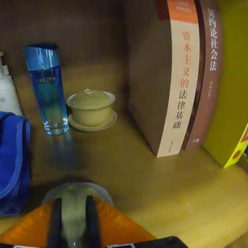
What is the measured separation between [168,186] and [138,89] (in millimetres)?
192

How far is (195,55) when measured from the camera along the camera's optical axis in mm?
184

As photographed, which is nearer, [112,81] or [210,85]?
[210,85]

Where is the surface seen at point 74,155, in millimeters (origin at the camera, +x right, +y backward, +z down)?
(-76, -261, 57)

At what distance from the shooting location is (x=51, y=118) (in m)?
0.296

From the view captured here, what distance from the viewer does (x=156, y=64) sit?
22.1cm

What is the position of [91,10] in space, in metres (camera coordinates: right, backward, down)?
(-0.040, -0.265, -0.247)

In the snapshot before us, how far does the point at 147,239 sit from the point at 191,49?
0.684ft

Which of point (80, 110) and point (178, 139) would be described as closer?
point (178, 139)

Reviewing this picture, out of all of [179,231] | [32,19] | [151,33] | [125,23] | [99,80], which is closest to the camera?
[179,231]

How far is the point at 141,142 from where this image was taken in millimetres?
299

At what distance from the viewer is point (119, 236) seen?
7.9cm

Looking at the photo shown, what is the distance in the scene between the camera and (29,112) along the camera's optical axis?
0.330m

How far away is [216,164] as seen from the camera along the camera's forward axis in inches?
9.88

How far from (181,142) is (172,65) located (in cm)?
13.1

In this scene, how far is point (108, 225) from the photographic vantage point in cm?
9.2

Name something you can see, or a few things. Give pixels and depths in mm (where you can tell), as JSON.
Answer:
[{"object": "clear glass cup", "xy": [75, 245]}, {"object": "blue glass bottle", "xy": [47, 90]}, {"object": "saucer", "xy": [92, 128], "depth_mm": 305}, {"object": "white pump bottle", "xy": [3, 87], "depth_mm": 248}, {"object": "wooden countertop", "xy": [169, 189], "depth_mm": 210}]

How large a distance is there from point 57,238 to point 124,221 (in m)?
0.044
